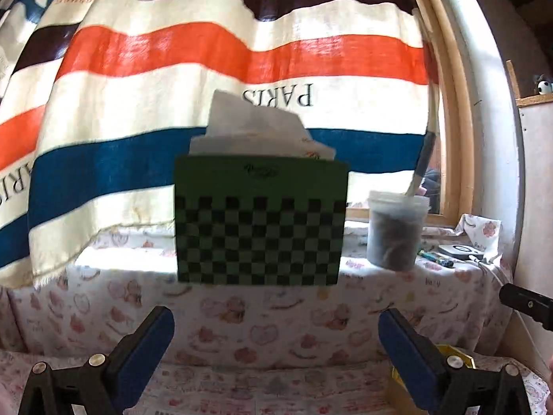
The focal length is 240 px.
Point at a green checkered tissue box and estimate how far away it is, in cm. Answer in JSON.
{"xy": [254, 219], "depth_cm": 23.0}
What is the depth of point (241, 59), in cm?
28.9
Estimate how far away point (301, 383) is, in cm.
27.4
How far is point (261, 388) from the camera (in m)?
0.262
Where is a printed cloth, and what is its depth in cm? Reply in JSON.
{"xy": [102, 80], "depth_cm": 17.7}
